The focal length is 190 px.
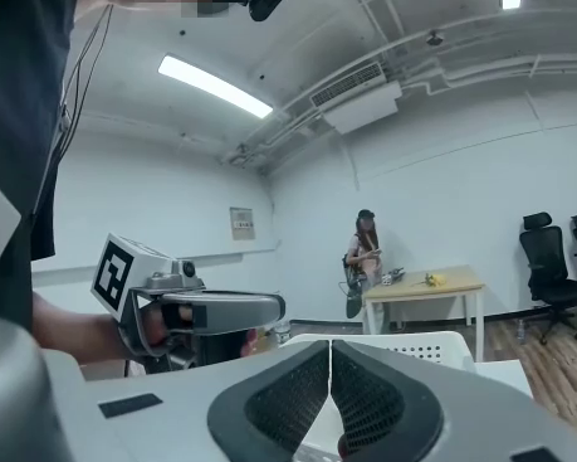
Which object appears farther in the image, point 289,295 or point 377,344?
point 289,295

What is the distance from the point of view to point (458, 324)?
155.1cm

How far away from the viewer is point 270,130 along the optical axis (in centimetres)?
292.6

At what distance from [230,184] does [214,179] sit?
29.9 cm

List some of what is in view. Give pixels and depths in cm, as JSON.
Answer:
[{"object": "basket", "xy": [436, 350], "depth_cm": 24.0}]

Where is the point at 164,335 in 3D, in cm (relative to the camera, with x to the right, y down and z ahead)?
(-11.2, 8.6, 14.3)

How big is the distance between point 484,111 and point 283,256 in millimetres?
3814

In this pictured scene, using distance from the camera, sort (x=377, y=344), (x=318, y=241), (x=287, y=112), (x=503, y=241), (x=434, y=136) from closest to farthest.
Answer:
(x=377, y=344) → (x=503, y=241) → (x=434, y=136) → (x=287, y=112) → (x=318, y=241)

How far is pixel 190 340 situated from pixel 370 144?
2.937m

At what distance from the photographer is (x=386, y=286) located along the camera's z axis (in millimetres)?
1642

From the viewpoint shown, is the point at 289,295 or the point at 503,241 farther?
the point at 289,295

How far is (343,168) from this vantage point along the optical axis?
9.016 feet

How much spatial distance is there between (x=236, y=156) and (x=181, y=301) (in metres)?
3.424

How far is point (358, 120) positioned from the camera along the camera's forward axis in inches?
88.99

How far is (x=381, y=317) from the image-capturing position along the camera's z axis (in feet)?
5.799

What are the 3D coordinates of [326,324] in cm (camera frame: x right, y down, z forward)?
(59.1, 155.9, 292.1)

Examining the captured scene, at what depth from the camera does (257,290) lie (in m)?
3.230

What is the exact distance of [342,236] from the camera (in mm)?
2744
